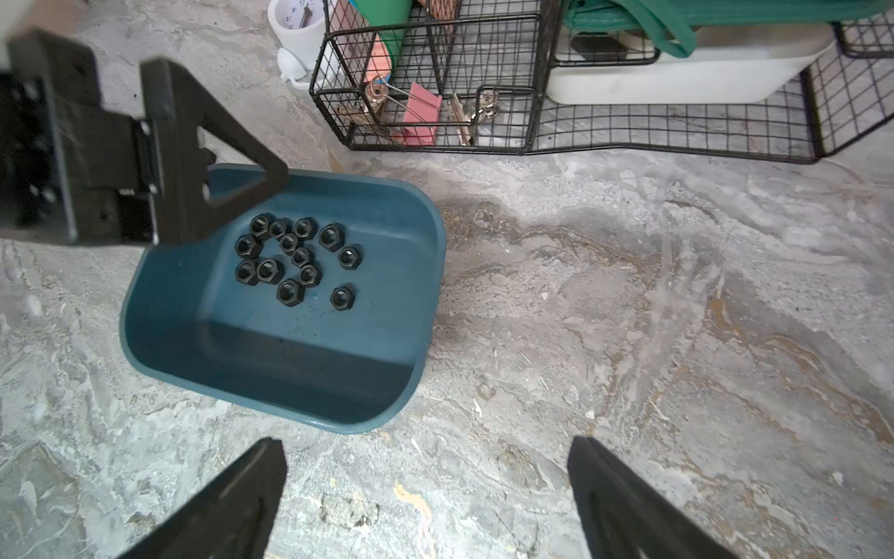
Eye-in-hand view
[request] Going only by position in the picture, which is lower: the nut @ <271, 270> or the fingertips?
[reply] the fingertips
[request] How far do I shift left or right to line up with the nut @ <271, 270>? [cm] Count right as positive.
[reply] -15.4
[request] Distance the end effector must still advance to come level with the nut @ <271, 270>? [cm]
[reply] 20.7
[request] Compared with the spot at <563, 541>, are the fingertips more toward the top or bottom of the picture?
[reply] top
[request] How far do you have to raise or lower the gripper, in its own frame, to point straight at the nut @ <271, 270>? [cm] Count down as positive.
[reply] 4.2
